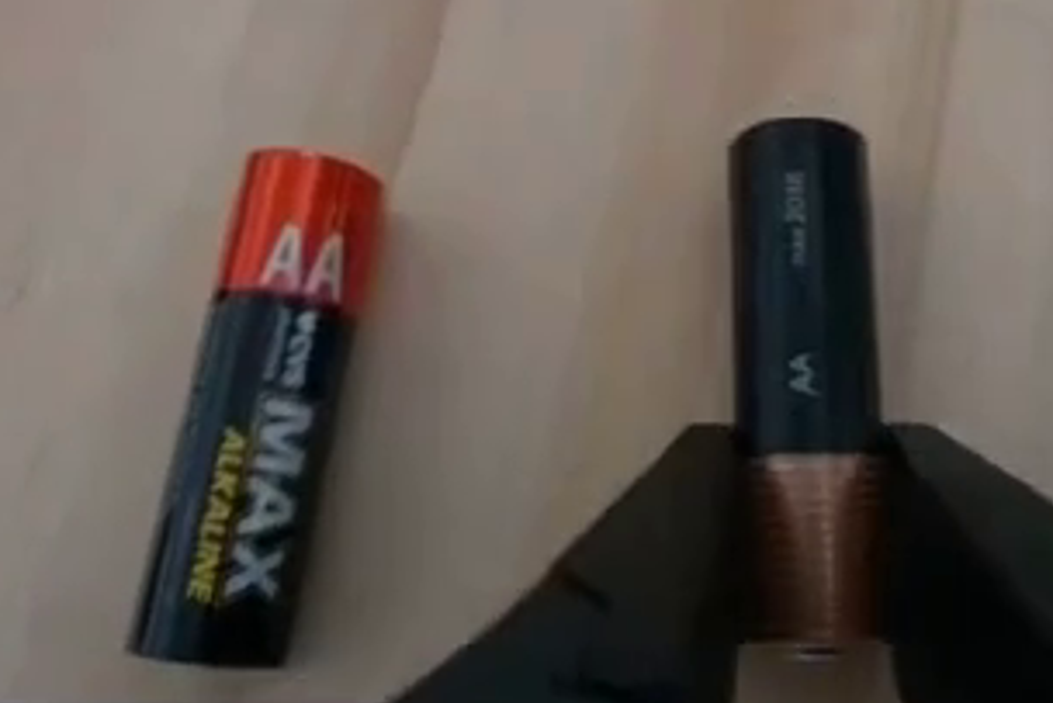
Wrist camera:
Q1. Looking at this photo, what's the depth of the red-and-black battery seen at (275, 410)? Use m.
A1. 0.091 meters, roughly.

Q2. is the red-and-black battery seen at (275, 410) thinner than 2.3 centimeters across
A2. yes

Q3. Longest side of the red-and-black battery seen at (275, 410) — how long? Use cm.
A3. Roughly 4.2 centimeters.

